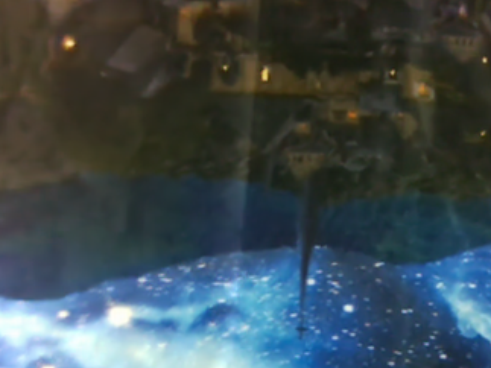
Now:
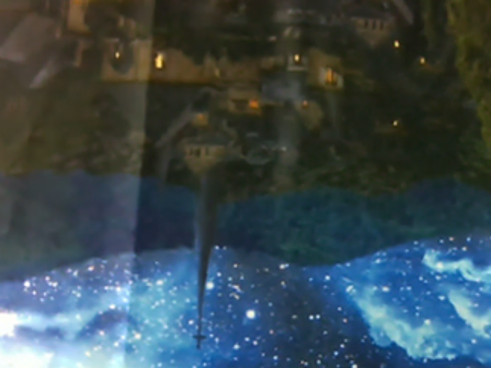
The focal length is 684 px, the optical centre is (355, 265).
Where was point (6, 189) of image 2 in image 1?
[121, 191]
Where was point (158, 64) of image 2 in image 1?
[264, 77]
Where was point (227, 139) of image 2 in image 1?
[327, 147]
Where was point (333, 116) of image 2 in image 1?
[425, 126]
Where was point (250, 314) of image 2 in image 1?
[347, 308]
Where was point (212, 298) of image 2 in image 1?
[312, 294]
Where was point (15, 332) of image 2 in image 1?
[131, 324]
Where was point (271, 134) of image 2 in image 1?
[368, 143]
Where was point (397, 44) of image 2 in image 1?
[485, 60]
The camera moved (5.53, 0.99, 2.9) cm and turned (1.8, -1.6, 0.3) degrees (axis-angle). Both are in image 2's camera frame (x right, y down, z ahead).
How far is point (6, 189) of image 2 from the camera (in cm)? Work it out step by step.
Match in image 1: (121, 191)
Lens distortion: small
With the camera's turn undone = (121, 191) rotated by (-1.8, 1.6, -0.3) degrees = (142, 214)
Disparity in x = 142 − 6 = 136 px
Pixels from centre = 142 − 355 = -213 px
Depth = (focal length × move right − pixels from centre × move ahead) ÷ disparity = (684 × 5.53 − (-213) × 2.9) ÷ 136 = (3782.52 − (-617.7)) ÷ 136 = 4400.22 ÷ 136 = 32.4 cm
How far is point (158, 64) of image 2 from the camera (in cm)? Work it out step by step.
Match in image 1: (264, 77)
Lens distortion: small
With the camera's turn undone = (264, 77) rotated by (-1.8, 1.6, -0.3) degrees = (283, 101)
Disparity in x = 283 − 158 = 125 px
Pixels from centre = 283 − 355 = -72 px
Depth = (focal length × move right − pixels from centre × move ahead) ÷ disparity = (684 × 5.53 − (-72) × 2.9) ÷ 125 = (3782.52 − (-208.8)) ÷ 125 = 3991.32 ÷ 125 = 31.9 cm
